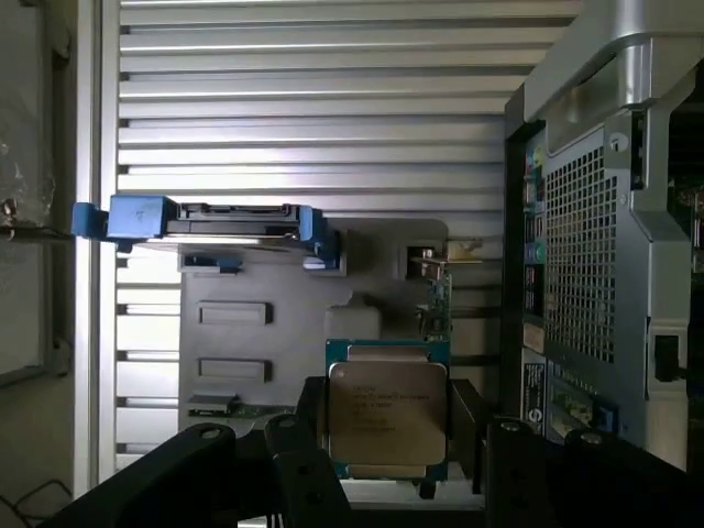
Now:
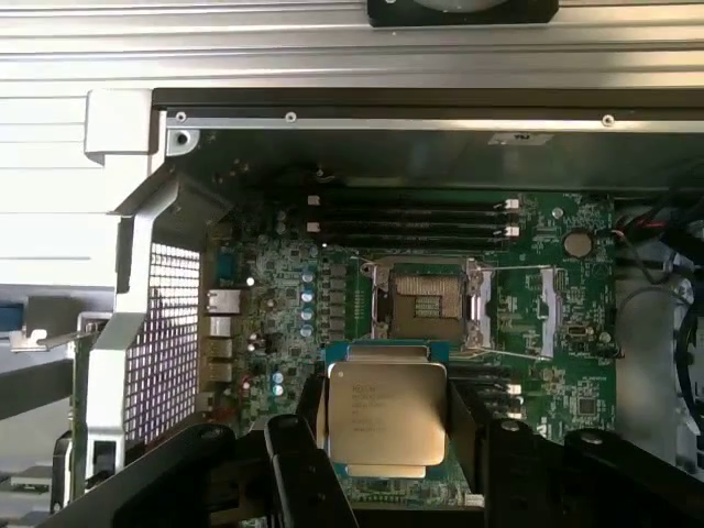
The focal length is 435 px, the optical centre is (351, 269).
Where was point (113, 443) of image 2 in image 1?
[676, 338]
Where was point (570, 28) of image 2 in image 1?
out of view
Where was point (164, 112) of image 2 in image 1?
out of view
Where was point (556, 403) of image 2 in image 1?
out of view
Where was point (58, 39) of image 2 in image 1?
out of view
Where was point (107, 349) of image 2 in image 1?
[670, 241]
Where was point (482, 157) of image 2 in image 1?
out of view
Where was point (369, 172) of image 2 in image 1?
out of view
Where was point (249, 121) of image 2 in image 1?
out of view
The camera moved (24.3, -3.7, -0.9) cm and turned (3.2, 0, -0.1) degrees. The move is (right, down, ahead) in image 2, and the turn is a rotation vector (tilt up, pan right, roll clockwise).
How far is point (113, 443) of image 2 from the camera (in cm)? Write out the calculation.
In image 1: (676, 338)
Lens distortion: small
Corrected for the turn = (676, 338) rotated by (-3.2, 0, 0.1) degrees = (679, 364)
Disparity in x = 679 - 113 = 566 px
Pixels from centre = 679 - 351 = 328 px
Depth = (focal length · move right - pixels from centre · move ahead) / disparity = (435 · 24.3 - 328 · (-0.9)) / 566 = (10570.5 - (-295.2)) / 566 = 10865.7 / 566 = 19.2 cm
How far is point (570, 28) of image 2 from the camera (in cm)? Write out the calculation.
In image 1: out of view, so can't triangulate
Depth by eye ≈ 36.0 cm
